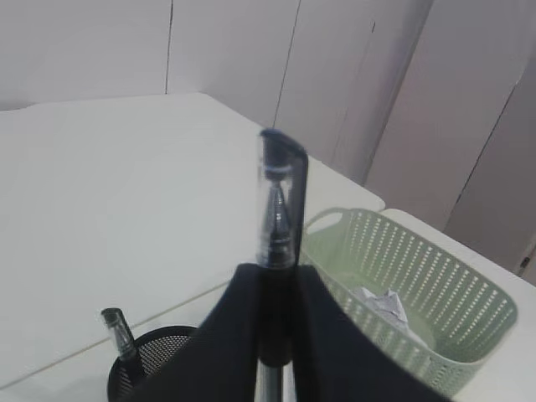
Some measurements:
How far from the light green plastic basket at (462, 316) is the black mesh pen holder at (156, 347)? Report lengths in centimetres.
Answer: 34.1 cm
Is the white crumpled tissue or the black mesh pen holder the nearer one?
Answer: the black mesh pen holder
